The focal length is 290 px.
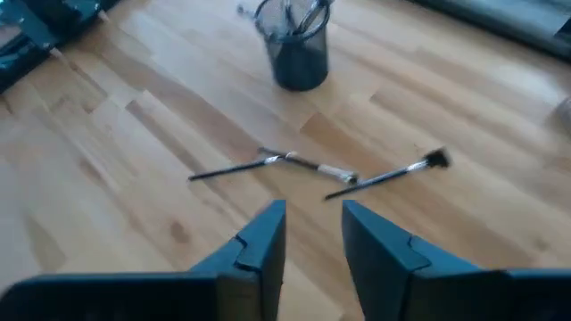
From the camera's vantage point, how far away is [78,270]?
35.1cm

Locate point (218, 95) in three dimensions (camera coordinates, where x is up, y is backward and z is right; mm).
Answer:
(97, -428, -107)

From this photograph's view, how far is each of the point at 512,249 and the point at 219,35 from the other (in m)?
0.49

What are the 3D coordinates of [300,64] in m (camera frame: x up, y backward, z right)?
(0.121, -0.364, 0.012)

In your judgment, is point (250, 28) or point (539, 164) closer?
point (539, 164)

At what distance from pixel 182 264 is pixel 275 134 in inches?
7.67

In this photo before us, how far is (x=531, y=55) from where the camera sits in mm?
377

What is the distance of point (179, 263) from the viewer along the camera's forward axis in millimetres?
337

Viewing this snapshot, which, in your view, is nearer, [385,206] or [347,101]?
[385,206]

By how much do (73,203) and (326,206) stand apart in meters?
0.34

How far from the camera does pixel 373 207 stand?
1.083ft

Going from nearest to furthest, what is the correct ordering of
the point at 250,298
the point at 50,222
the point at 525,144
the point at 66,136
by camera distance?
1. the point at 250,298
2. the point at 525,144
3. the point at 50,222
4. the point at 66,136

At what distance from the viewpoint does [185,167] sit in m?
0.39

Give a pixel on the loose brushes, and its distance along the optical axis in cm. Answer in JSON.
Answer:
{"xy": [335, 172], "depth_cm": 35.3}

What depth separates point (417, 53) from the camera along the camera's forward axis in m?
0.41

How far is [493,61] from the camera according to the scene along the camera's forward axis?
382 mm

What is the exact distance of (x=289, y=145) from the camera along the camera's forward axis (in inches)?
14.86

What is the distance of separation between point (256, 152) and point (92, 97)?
30.2 cm
